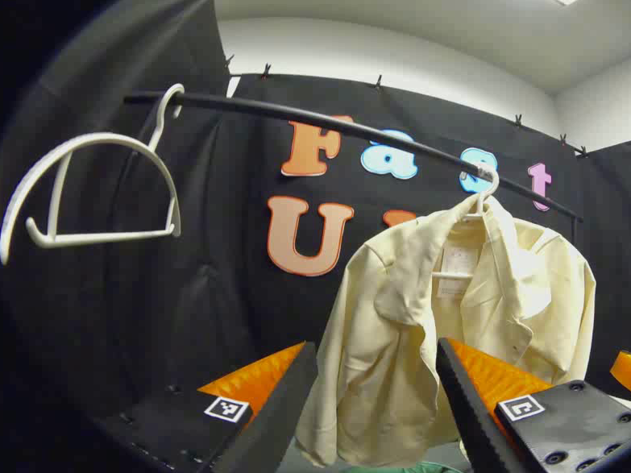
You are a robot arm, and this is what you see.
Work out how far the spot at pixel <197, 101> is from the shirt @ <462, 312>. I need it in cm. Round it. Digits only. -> 45
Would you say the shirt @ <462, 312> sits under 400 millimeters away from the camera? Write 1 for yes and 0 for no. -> 1
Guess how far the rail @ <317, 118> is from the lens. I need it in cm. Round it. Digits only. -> 25
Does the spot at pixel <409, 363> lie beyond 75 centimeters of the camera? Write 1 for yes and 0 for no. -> 0
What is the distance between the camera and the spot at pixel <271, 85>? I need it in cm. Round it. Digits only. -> 103
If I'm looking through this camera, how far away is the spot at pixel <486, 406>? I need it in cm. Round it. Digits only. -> 6
